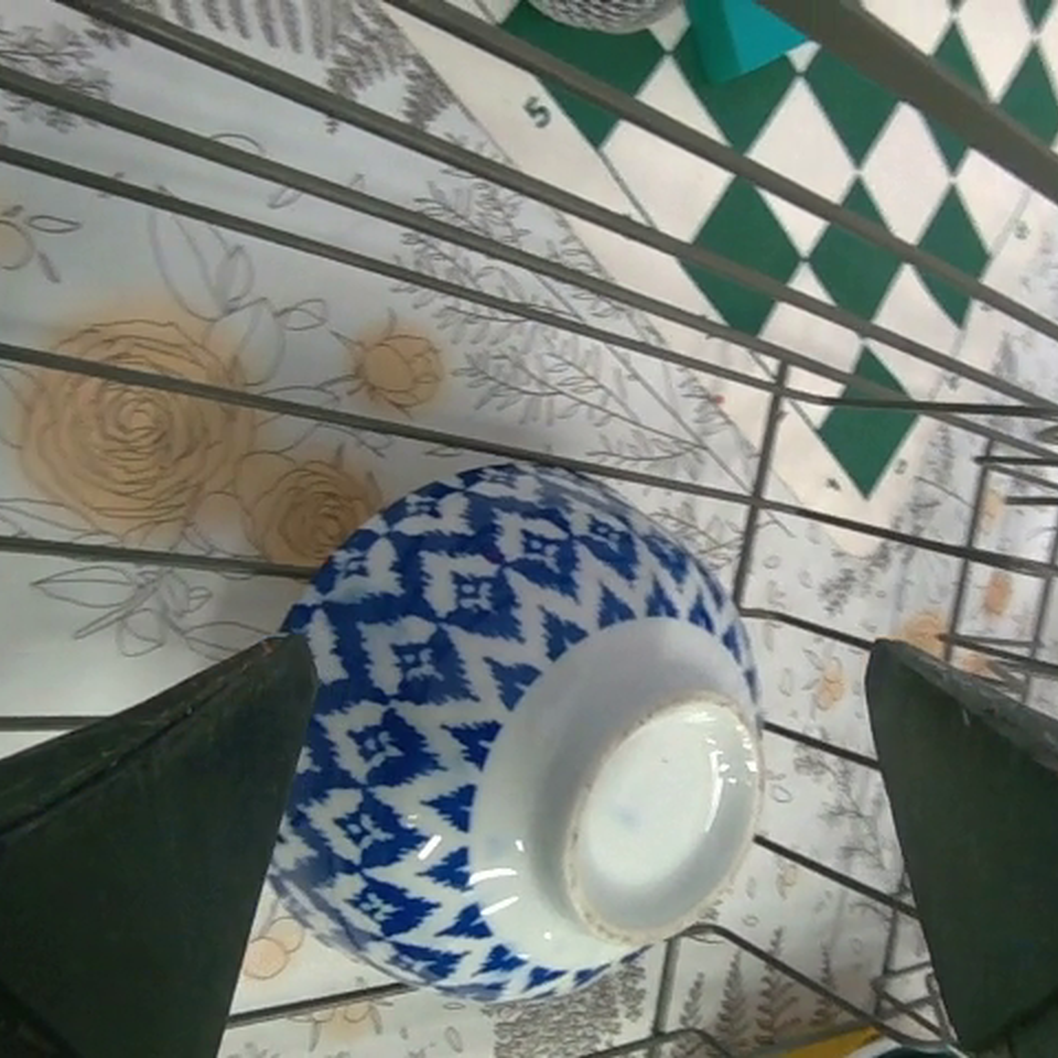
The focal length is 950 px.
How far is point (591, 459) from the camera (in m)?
0.250
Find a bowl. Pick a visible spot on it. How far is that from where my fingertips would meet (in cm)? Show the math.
Where the fingertips would meet: pixel (583, 658), depth: about 14.9 cm
Bowl: pixel (508, 728), depth: about 14.5 cm
Ahead = object depth - fingertip depth = 14.5 - 14.9 = -0.4 cm
Right of the fingertips: about -1.1 cm
Down from the fingertips: about 1.0 cm
Distance = sqrt(ahead^2 + right^2 + down^2) = sqrt((-0.4)^2 + (-1.1)^2 + 1.0^2) = 1.5 cm
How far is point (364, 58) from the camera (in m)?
0.199
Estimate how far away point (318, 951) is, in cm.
22.1
